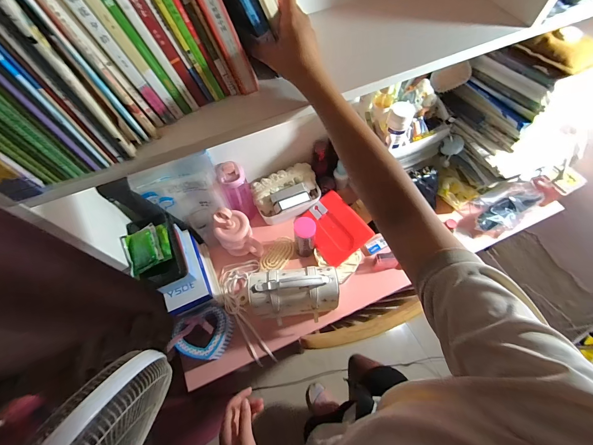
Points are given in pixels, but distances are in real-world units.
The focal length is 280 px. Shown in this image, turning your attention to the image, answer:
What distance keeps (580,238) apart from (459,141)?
604mm

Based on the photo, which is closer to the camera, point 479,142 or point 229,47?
point 229,47

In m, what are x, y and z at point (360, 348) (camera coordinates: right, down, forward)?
(0.297, 0.580, 1.284)

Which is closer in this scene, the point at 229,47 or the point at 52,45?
the point at 52,45

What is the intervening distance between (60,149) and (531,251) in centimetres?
142.6

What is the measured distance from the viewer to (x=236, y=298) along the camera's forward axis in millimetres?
759

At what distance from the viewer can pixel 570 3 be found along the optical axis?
482 millimetres

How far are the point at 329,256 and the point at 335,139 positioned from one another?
46.6 cm

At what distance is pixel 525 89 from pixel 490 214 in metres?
0.314

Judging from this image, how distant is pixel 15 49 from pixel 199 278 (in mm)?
506

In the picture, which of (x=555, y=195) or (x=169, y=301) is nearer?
(x=169, y=301)

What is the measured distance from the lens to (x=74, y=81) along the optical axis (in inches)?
10.69

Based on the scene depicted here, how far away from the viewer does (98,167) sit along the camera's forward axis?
353mm

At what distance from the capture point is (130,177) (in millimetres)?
607

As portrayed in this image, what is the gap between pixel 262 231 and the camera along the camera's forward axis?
84.0 cm

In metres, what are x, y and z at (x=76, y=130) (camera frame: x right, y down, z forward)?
(-0.241, -0.102, 0.305)

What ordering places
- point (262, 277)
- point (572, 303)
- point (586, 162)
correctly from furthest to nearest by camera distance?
1. point (572, 303)
2. point (586, 162)
3. point (262, 277)

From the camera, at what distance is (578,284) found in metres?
0.983

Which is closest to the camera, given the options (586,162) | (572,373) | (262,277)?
(572,373)

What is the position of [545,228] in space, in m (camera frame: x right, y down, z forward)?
(0.892, 0.020, 0.996)

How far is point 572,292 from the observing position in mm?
1019

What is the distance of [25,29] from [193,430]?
167.5 centimetres

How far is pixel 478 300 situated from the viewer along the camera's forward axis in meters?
0.232
